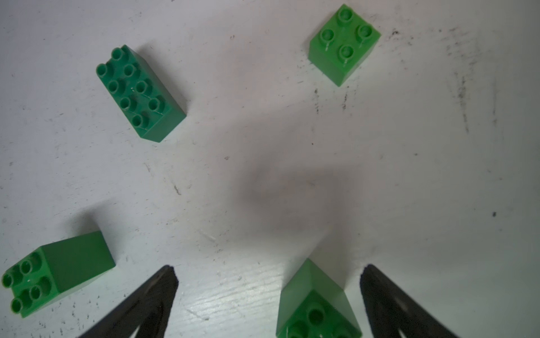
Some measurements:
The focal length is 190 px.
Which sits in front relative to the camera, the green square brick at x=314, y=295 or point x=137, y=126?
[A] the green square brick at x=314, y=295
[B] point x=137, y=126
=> A
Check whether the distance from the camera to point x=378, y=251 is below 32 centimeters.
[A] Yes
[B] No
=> A
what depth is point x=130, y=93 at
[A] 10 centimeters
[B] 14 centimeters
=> B
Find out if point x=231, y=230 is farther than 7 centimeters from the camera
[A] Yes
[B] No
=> A
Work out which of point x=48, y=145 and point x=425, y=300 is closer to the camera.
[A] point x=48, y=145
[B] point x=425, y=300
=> B
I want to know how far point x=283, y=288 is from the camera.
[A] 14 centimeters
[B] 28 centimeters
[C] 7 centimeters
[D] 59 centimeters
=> A
